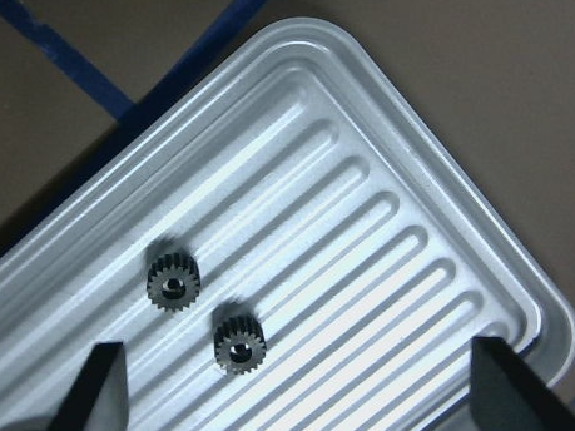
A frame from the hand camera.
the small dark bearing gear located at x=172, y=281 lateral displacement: 4.5 cm left
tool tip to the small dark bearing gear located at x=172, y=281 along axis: 7.6 cm
